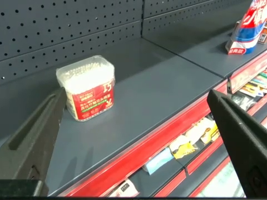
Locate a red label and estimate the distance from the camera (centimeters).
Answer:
(94, 102), 32.1 centimeters

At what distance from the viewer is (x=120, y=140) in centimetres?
30.2

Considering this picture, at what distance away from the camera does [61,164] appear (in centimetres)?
26.9

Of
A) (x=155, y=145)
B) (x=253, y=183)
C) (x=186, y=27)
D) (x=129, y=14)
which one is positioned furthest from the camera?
(x=186, y=27)

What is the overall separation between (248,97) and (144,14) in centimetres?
76.0

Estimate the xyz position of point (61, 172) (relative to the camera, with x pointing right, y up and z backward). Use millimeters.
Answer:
(-105, -105, -261)

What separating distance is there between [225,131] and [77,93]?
230 millimetres

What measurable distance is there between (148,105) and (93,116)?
4.35 inches

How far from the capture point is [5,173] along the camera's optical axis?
0.221 ft

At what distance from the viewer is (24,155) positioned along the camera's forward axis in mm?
76

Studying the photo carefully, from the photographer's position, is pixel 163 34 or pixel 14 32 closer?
pixel 14 32

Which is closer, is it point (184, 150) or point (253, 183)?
point (253, 183)

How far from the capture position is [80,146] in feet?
0.962

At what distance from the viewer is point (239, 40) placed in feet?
1.624

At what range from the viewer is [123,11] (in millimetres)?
536

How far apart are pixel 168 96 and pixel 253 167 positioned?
0.986 ft

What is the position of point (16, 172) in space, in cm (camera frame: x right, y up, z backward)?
(-4.5, -2.8, -6.8)

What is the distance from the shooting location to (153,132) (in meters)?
0.323
